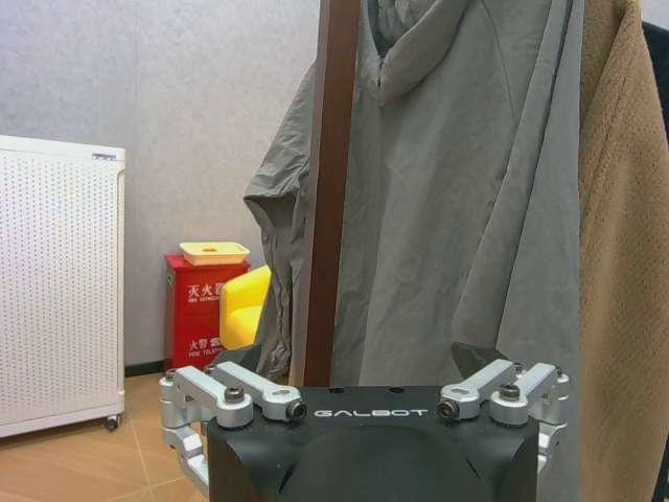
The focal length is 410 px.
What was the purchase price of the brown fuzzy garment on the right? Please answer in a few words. Cannot be determined from the photo.
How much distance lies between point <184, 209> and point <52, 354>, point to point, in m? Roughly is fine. 0.8
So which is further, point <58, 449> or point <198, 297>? point <198, 297>
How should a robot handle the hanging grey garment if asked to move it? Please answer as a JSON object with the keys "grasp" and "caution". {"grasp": "Pinch a fold of the fabric gently but securely.", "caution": "Move slowly and avoid snagging the cloth or pulling on the neighbouring garments."}
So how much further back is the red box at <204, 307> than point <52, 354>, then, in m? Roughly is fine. 0.4
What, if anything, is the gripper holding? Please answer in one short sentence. The gripper does not appear to be holding anything.
